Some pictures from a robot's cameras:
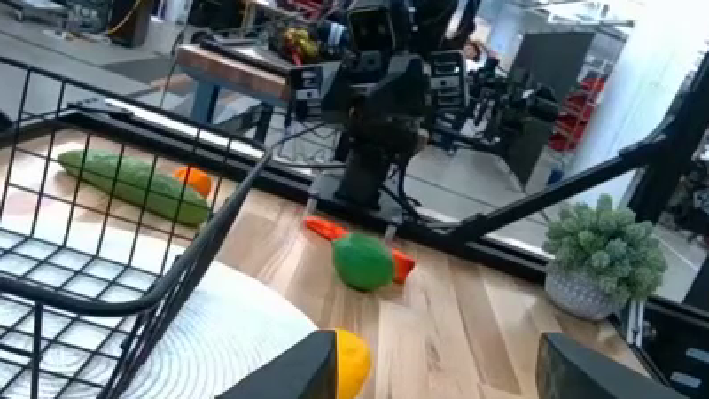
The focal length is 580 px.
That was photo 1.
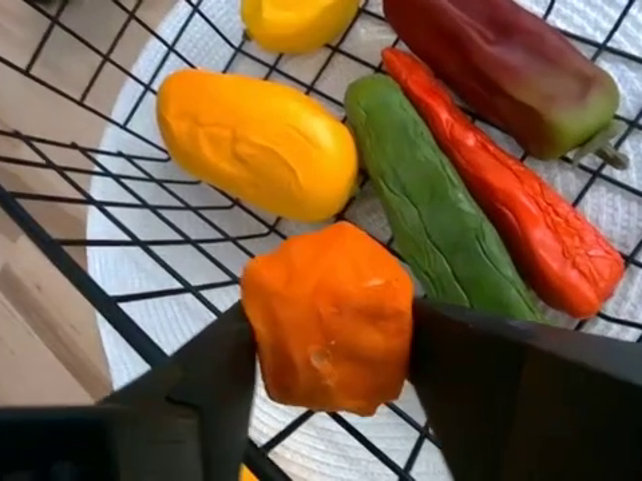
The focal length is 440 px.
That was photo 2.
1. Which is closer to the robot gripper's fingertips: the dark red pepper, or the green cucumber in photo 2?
The green cucumber
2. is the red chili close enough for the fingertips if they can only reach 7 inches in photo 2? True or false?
True
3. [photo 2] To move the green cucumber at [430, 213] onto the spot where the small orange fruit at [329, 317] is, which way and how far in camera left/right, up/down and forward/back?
Left 1.9 inches, down 1.1 inches, back 3.4 inches
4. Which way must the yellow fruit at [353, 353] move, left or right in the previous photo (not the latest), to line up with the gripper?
Right
